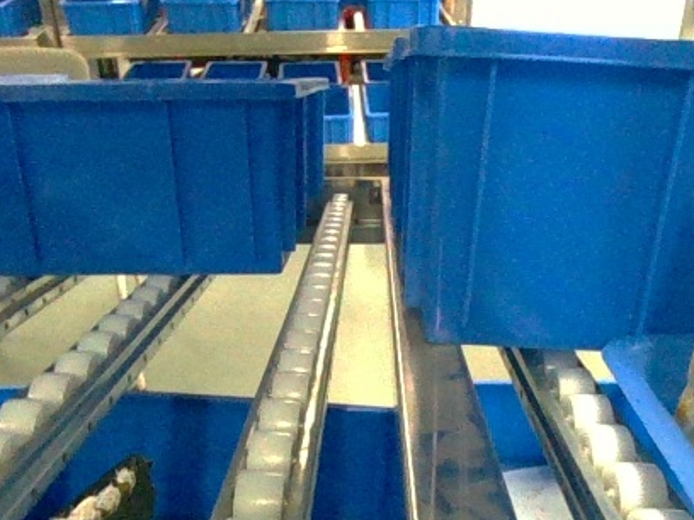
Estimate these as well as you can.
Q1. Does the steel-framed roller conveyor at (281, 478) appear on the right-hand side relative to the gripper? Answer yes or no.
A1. no

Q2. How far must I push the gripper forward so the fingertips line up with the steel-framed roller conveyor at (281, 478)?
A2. Roughly 17.1cm ahead of the tips.

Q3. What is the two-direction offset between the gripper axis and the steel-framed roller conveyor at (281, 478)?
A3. It's 5.5cm to the left and 16.2cm down.

